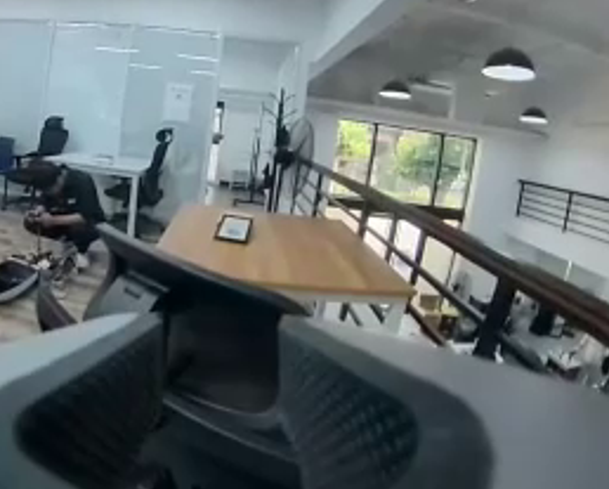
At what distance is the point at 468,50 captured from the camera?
18.084 feet

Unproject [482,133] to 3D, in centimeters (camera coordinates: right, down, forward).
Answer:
(348.4, -194.2, 650.6)

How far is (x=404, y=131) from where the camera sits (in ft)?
21.222

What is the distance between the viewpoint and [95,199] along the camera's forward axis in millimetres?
2489

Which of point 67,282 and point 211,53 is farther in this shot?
point 211,53

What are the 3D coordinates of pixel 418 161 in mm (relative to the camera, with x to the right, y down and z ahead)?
(2216, -1487, 6722)

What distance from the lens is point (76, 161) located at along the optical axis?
306.4cm

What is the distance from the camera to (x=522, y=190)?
703.5 cm

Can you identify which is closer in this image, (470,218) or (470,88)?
(470,88)

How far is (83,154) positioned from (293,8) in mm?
3065

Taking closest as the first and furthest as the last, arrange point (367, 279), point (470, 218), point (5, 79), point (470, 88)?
point (367, 279), point (5, 79), point (470, 88), point (470, 218)

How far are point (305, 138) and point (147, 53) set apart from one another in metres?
2.223

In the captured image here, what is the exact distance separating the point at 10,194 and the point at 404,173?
6446 mm

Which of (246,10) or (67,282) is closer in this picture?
(67,282)

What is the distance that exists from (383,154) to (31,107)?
5.816 m

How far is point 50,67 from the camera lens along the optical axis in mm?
3230

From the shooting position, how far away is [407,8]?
1902mm

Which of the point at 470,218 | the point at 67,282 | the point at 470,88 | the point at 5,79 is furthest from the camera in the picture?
the point at 470,218

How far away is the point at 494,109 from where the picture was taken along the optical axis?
623.6 centimetres

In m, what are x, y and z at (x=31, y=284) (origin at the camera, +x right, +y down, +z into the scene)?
(-1.825, 0.378, 2.049)

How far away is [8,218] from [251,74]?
392.1 centimetres

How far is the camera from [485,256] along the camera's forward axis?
1179 millimetres

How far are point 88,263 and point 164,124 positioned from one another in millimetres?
1932
